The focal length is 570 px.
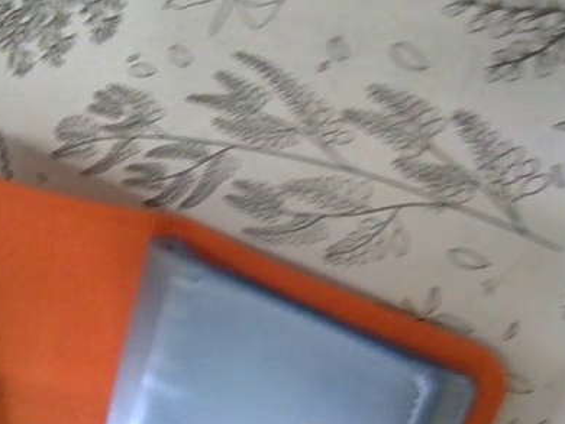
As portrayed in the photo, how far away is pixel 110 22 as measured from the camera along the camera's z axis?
12.6 centimetres

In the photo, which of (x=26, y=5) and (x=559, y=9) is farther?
(x=26, y=5)

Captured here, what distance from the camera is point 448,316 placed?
0.334 feet

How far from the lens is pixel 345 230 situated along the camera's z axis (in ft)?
0.356

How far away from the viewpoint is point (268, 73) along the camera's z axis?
0.112 meters

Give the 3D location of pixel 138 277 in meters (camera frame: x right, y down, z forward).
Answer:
(-0.030, 0.014, 0.118)

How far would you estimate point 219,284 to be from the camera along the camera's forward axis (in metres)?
0.113

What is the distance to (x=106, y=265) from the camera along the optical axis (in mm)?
119

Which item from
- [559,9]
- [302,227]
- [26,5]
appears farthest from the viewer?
[26,5]

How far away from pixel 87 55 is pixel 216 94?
0.035 metres

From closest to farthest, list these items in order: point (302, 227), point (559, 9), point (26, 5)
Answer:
1. point (559, 9)
2. point (302, 227)
3. point (26, 5)

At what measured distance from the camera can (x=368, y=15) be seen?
10.2 cm

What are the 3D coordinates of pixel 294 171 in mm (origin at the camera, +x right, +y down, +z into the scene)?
(2, -8, 111)

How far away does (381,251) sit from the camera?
0.106 m

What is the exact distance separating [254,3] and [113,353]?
78mm

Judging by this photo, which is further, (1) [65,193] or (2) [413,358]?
(1) [65,193]

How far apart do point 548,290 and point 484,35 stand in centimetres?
4.4

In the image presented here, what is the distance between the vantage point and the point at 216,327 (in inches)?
4.47

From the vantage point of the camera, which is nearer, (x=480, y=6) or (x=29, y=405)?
(x=480, y=6)

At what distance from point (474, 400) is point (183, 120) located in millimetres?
80

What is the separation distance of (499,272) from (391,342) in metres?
0.023

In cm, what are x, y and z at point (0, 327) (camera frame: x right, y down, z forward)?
(-6.3, 2.6, 12.5)
